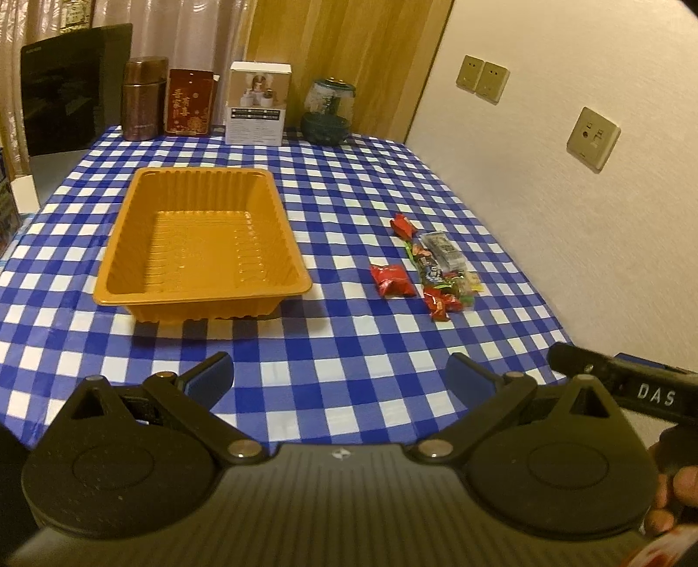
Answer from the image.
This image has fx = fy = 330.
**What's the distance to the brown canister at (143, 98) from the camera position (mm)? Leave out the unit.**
546

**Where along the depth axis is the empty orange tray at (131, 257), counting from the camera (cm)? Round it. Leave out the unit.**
32

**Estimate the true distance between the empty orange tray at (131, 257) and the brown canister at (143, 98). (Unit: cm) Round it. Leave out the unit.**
48

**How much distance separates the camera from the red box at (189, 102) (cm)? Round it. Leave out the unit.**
60

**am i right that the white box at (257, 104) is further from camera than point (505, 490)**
yes

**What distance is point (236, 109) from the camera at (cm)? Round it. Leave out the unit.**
62

